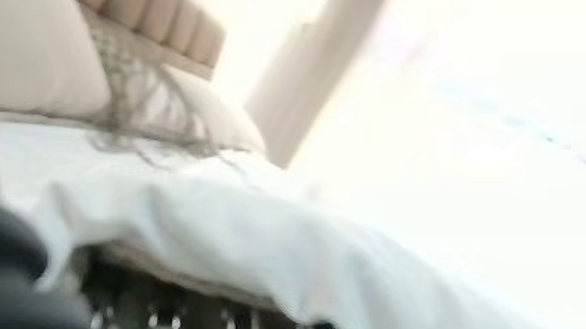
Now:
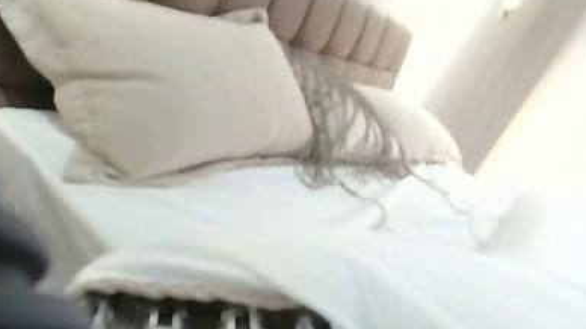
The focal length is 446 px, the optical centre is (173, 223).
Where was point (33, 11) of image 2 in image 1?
out of view
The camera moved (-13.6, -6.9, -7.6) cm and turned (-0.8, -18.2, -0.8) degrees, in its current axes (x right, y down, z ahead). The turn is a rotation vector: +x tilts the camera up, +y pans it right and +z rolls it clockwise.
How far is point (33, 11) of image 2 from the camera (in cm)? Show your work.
Match in image 1: out of view, so can't triangulate
Depth ≈ 67.0 cm
